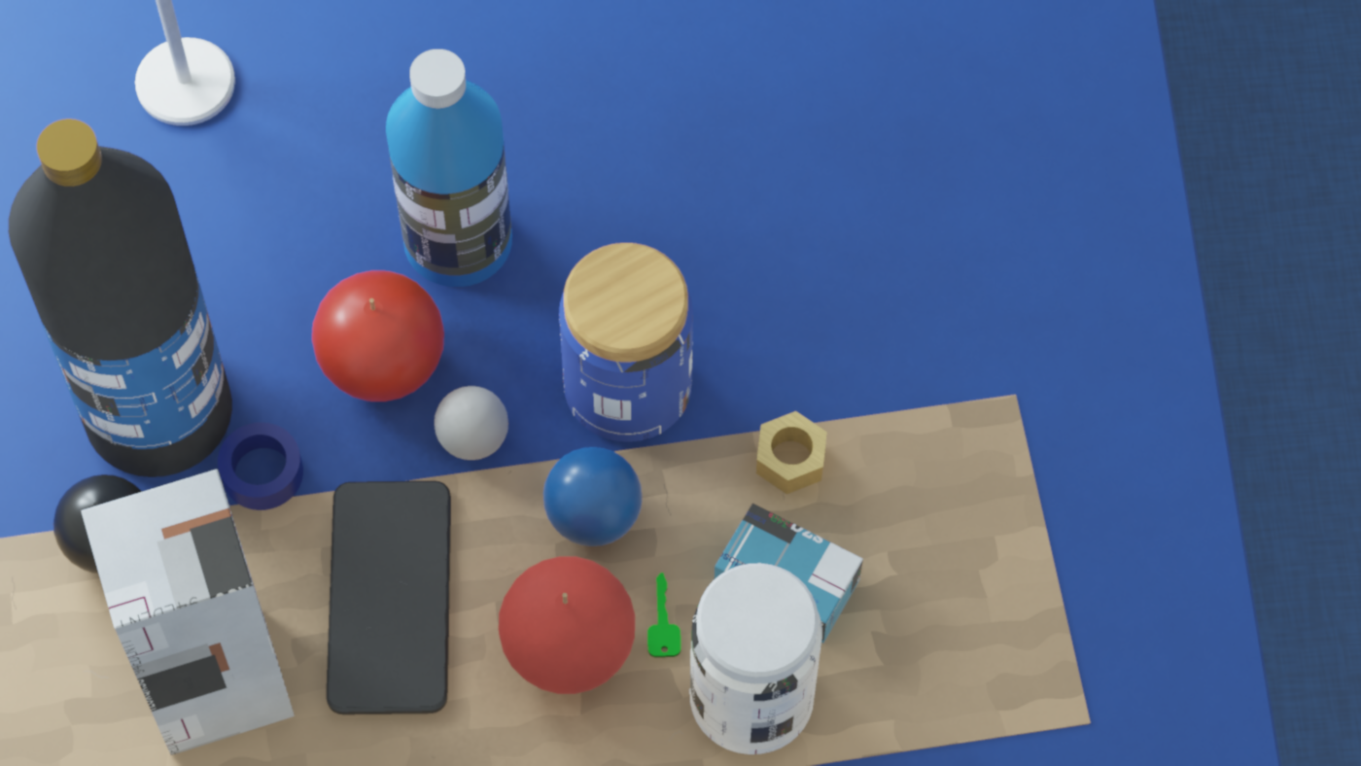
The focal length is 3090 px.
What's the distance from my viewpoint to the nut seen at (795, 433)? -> 181 centimetres
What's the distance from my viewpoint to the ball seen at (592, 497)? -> 174 centimetres
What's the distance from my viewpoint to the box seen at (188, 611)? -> 157 centimetres
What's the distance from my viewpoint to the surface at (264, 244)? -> 187 centimetres
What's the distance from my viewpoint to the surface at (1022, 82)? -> 193 centimetres
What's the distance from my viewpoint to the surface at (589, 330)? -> 172 centimetres
